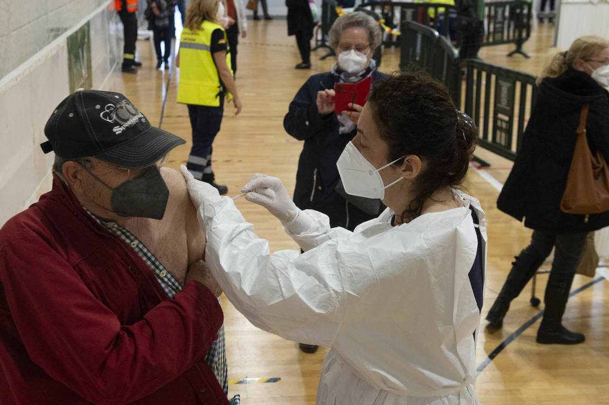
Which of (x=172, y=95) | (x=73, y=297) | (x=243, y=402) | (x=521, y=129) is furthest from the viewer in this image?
(x=172, y=95)

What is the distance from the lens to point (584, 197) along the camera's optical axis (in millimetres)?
3299

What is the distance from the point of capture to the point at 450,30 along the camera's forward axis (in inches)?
546

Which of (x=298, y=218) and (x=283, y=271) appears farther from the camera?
(x=298, y=218)

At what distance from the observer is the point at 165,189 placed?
56.4 inches

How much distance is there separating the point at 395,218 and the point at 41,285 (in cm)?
85

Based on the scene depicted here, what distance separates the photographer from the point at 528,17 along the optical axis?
13575mm

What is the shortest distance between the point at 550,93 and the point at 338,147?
115 centimetres

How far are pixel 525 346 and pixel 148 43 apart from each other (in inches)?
544

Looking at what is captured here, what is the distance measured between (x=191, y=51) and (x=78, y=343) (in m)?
4.52

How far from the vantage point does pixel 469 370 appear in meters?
1.51

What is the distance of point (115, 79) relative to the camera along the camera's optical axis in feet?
35.5

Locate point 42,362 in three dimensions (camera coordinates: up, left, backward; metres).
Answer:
(-0.31, 0.51, -1.25)

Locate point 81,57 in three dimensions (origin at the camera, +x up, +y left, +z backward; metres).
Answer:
(1.68, 2.58, -7.45)

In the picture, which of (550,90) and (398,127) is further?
(550,90)

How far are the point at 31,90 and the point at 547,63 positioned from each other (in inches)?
143

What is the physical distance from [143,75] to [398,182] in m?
10.6

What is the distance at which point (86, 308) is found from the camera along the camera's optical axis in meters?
1.24

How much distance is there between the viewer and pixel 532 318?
394 centimetres

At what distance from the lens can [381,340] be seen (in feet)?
4.66

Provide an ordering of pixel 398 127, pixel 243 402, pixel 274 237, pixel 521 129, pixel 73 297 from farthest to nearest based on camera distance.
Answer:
pixel 521 129 → pixel 274 237 → pixel 243 402 → pixel 398 127 → pixel 73 297

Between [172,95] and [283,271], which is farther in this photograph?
[172,95]

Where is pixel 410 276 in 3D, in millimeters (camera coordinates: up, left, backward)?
(-156, -223, -1372)
